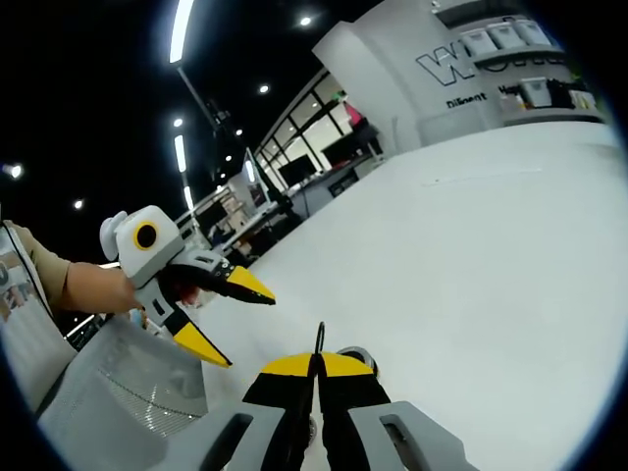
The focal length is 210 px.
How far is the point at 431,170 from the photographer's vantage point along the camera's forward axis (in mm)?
496

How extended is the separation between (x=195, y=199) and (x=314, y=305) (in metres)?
5.052

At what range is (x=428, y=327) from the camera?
0.148 m

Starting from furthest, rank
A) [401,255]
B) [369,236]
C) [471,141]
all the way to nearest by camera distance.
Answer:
[471,141], [369,236], [401,255]

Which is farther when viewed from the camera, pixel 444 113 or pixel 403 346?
pixel 444 113

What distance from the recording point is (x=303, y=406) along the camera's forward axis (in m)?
0.057

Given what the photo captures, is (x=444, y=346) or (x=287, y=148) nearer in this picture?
(x=444, y=346)

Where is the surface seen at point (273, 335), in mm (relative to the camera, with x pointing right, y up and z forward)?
(-59, -117, 259)

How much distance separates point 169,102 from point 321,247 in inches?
103.80

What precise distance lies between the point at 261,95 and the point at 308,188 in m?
2.091

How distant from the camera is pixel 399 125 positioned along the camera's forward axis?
182.8 centimetres

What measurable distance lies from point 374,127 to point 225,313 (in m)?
2.425

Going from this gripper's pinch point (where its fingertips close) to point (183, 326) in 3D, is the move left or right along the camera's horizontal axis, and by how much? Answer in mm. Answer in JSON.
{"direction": "left", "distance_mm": 111}

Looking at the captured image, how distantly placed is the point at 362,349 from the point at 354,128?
252.9cm

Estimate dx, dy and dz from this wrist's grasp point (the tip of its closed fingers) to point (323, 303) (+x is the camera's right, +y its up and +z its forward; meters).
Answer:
(0.004, -0.010, 0.139)

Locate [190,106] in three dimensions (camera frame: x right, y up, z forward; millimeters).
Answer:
(-1604, 1810, 1809)

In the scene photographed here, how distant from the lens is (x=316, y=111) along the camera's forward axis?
3106mm

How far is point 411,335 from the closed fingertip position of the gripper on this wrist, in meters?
0.081

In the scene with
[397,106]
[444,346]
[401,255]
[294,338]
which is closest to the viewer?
[444,346]

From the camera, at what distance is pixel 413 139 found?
6.009 ft

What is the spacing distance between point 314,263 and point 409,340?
261 millimetres

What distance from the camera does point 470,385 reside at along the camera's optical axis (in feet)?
0.276

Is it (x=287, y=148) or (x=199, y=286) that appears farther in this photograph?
(x=287, y=148)

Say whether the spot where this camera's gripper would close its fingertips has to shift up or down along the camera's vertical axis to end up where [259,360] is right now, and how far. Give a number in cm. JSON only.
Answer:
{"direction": "down", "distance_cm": 7.8}

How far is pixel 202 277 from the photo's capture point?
178 mm

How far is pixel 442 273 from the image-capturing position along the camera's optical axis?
0.619ft

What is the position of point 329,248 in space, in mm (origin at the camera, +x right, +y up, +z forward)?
(25, -1, 414)
